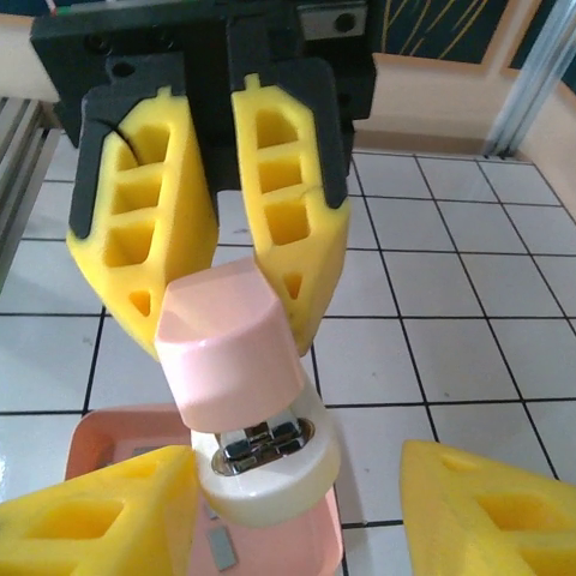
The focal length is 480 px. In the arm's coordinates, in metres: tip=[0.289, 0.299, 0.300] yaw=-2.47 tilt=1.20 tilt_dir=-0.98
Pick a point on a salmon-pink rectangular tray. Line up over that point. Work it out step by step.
Salmon-pink rectangular tray: at (304, 546)
Spot straight below the gripper: (296, 468)
Offset right in the image ≈ 0.061 m
Offset up in the image ≈ 0.055 m (as if seen from straight overhead; perspective puts the point's pixel below the landing spot)
Image right, in the arm's axes = (cos(yaw), sin(yaw)) = (cos(-2.47), sin(-2.47)) = (-0.783, -0.622)
Image up, in the arm's axes = (-sin(yaw), cos(yaw)) = (0.622, -0.783)
Move = offset right · image right + offset up · image up = 0.061 · (-0.783, -0.622) + 0.055 · (0.622, -0.783) = (-0.014, -0.081) m
Goal = tip + move = (0.289, 0.299) + (-0.014, -0.081) = (0.275, 0.218) m
Length of the move = √((-0.014)² + (-0.081)²) = 0.082 m
Already lined up (within 0.02 m)? 0.082 ≥ 0.02, so no
